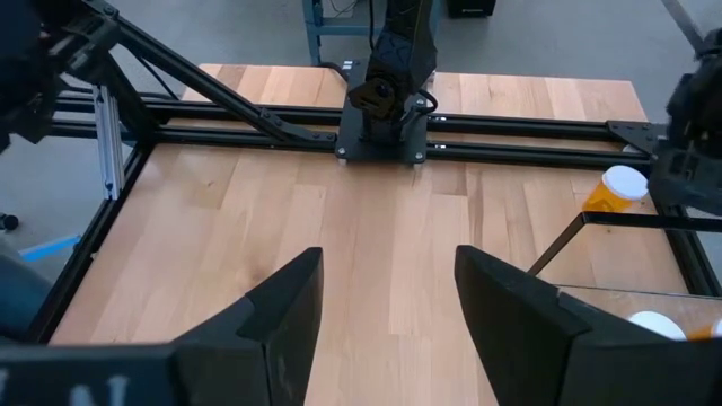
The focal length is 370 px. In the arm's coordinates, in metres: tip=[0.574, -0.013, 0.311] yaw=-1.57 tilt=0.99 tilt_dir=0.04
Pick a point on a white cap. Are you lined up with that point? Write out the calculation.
White cap: pixel (625, 182)
Going straight down, the gripper lands at: (383, 402)
Error right in the image ≈ 0.282 m
Error up in the image ≈ 0.210 m
Image right, in the arm's axes = (cos(yaw), sin(yaw)) = (cos(-1.57), sin(-1.57)) = (0.001, -1.000)
Image up, in the arm's axes = (-sin(yaw), cos(yaw)) = (1.000, 0.001)
Move = error right * image right + error up * image up = 0.282 * (0.001, -1.000) + 0.210 * (1.000, 0.001) = (0.210, -0.282) m
New position = tip + move = (0.574, -0.013) + (0.210, -0.282) = (0.784, -0.295) m
Distance to move = sqrt(0.210^2 + (-0.282)^2) = 0.352 m
Lined up (within 0.02 m)? 0.352 >= 0.02, so no
